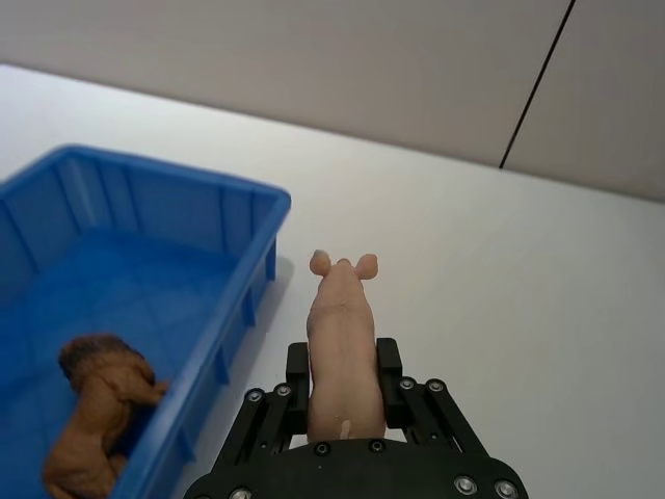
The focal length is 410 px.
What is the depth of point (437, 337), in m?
0.303
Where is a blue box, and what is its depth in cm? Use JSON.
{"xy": [149, 252], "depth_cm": 32.5}
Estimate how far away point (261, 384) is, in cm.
25.7
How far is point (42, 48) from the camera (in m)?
0.541
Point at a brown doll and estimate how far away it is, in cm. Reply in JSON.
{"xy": [345, 400], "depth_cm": 14.5}
